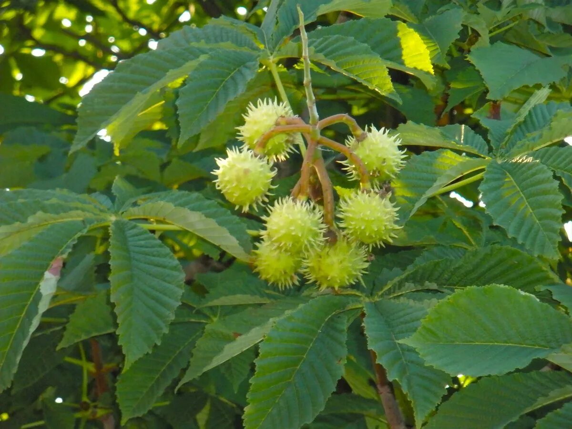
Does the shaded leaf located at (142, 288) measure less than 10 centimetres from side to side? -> Yes.
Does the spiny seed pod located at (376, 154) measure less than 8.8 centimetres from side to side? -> Yes.
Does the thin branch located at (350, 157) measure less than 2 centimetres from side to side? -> Yes.
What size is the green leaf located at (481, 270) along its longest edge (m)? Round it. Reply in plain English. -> The longest side of the green leaf located at (481, 270) is approximately 0.14 metres.
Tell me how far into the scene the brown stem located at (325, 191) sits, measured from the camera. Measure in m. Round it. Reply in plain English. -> The range from the camera to the brown stem located at (325, 191) is 0.88 metres.
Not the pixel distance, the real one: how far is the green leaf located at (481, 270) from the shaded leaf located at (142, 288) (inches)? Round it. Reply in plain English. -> The segment joining the green leaf located at (481, 270) and the shaded leaf located at (142, 288) has a length of 11 inches.
